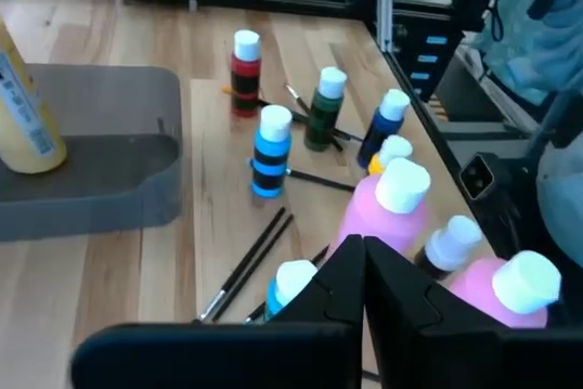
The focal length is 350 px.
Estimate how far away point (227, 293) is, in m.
0.302
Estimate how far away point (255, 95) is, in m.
0.425
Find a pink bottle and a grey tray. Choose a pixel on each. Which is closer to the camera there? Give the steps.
Pink bottle: pixel (509, 287), depth ≈ 18.1 cm
Grey tray: pixel (62, 206), depth ≈ 26.5 cm
Comparison: 18.1 < 26.5
Answer: pink bottle
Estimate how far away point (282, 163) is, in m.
0.339
